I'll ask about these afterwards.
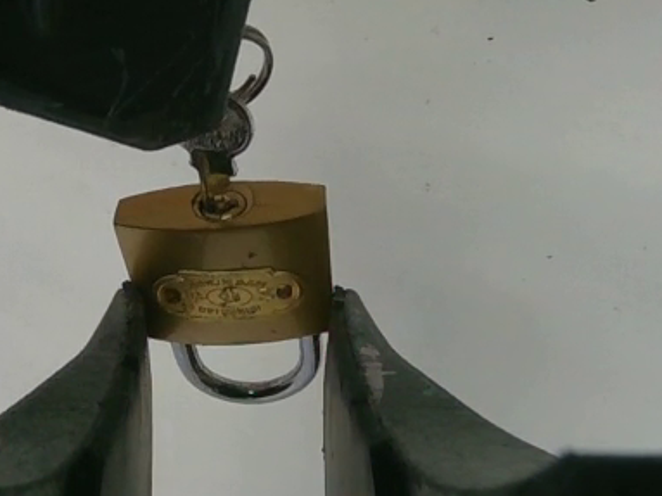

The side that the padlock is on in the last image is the left.
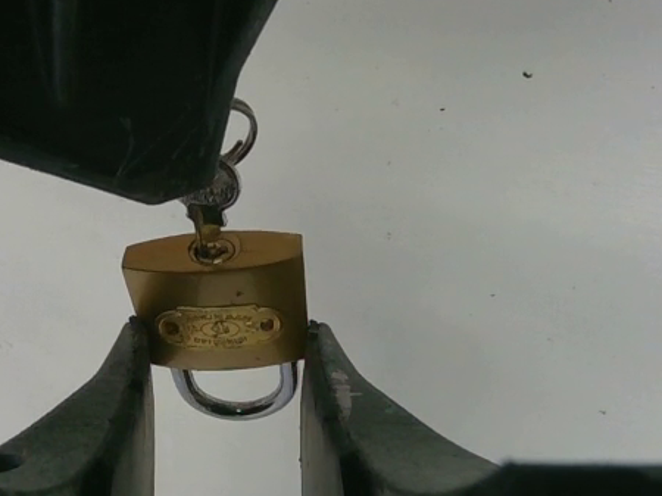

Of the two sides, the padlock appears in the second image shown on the left.
